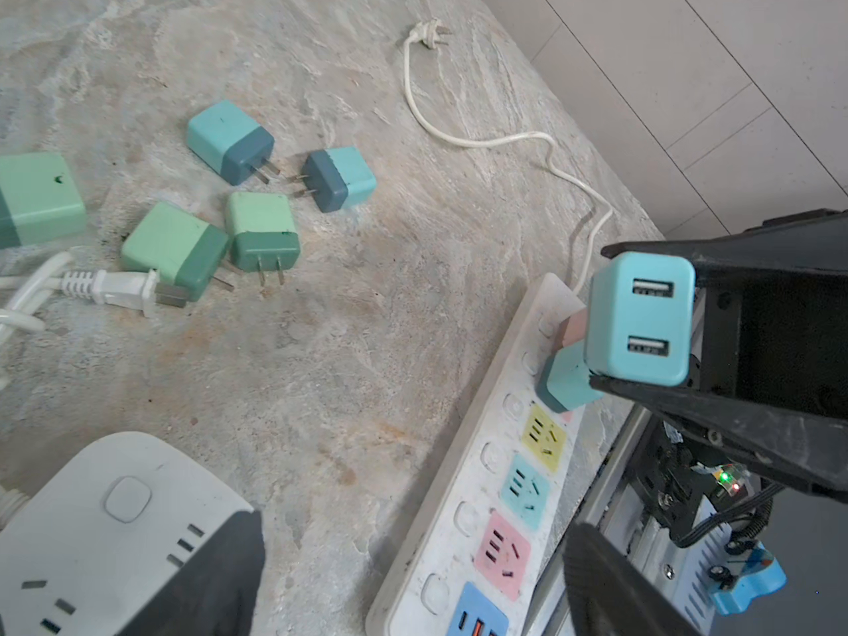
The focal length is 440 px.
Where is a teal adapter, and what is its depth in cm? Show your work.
Position in the image: (644, 289)
Edge pixels: (634, 380), (647, 254)
Size in pixels = sqrt((647 - 634)^2 + (380 - 254)^2) = 127 px
Actual size: about 4.0 cm
Distance from the camera = focal length * actual size / size in pixels = 440 * 4.0 / 127 = 13.9 cm
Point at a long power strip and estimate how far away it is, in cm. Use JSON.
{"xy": [454, 595], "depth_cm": 24.7}
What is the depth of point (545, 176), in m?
0.544
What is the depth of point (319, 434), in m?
0.279
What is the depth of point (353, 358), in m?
0.313
